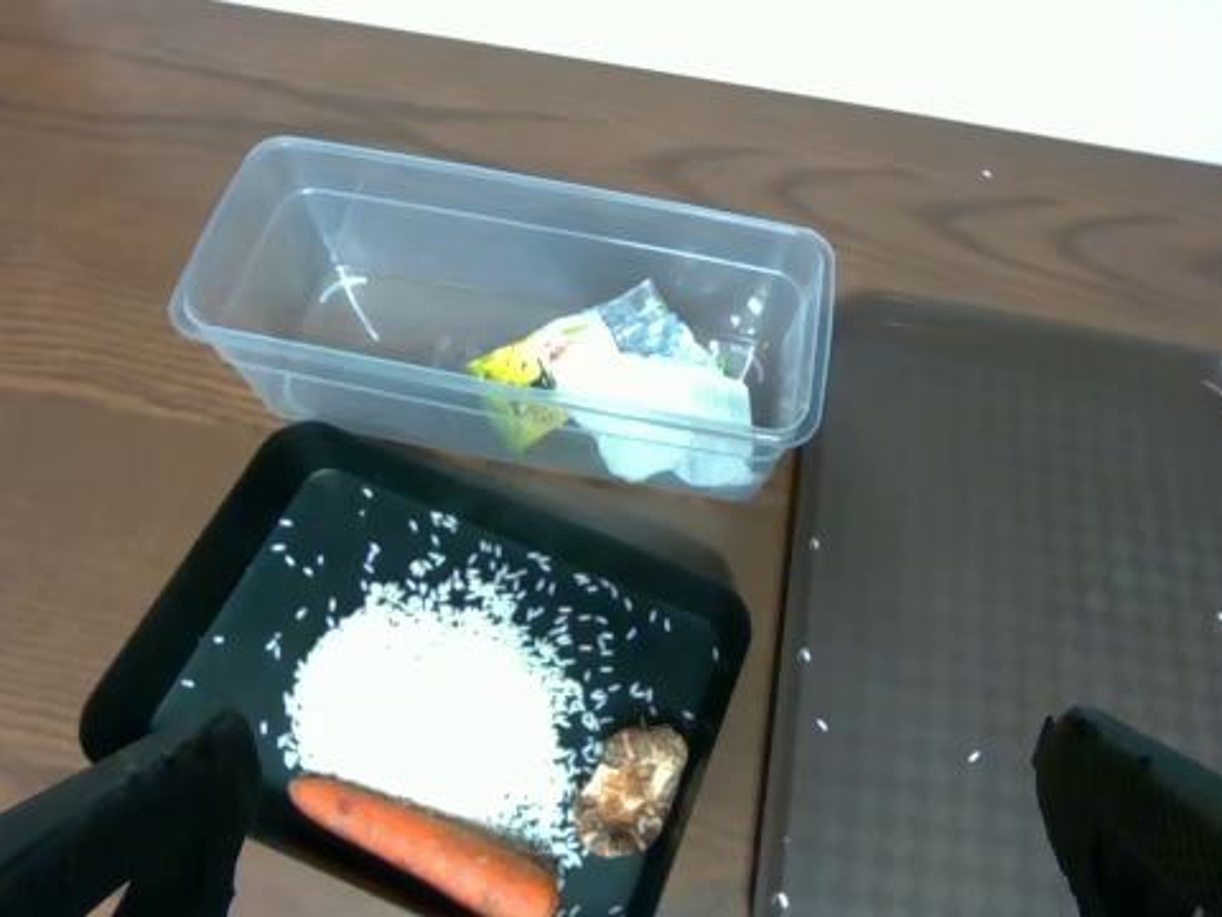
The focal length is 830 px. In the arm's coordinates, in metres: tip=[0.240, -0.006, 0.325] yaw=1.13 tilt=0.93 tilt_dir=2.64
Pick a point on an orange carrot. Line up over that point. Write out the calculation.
Orange carrot: at (477, 869)
Where the gripper would land: (592, 845)
Error right in the picture ≈ -0.050 m
Error up in the picture ≈ -0.010 m
Picture right, in the arm's axes = (cos(yaw), sin(yaw)) = (cos(1.13), sin(1.13)) = (0.427, 0.904)
Picture up, in the arm's axes = (-sin(yaw), cos(yaw)) = (-0.904, 0.427)
Move = error right × picture right + error up × picture up = -0.050 × (0.427, 0.904) + (-0.010) × (-0.904, 0.427) = (-0.012, -0.049) m
Target = tip + move = (0.240, -0.006) + (-0.012, -0.049) = (0.228, -0.055) m
Length of the move = √((-0.012)² + (-0.049)²) = 0.050 m
Already lined up (within 0.02 m)? 0.050 ≥ 0.02, so no
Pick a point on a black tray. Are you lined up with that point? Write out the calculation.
Black tray: at (329, 482)
Where the gripper would land: (592, 845)
Error right in the picture ≈ -0.155 m
Error up in the picture ≈ 0.182 m
Picture right, in the arm's axes = (cos(yaw), sin(yaw)) = (cos(1.13), sin(1.13)) = (0.427, 0.904)
Picture up, in the arm's axes = (-sin(yaw), cos(yaw)) = (-0.904, 0.427)
Move = error right × picture right + error up × picture up = -0.155 × (0.427, 0.904) + 0.182 × (-0.904, 0.427) = (-0.231, -0.062) m
Target = tip + move = (0.240, -0.006) + (-0.231, -0.062) = (0.009, -0.068) m
Length of the move = √((-0.231)² + (-0.062)²) = 0.239 m
Lined up (within 0.02 m)? 0.239 ≥ 0.02, so no
